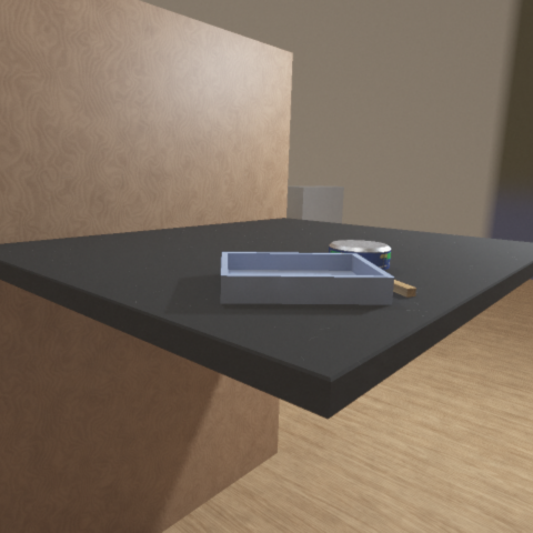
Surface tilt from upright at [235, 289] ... 0 degrees
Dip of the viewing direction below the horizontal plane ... 11 degrees
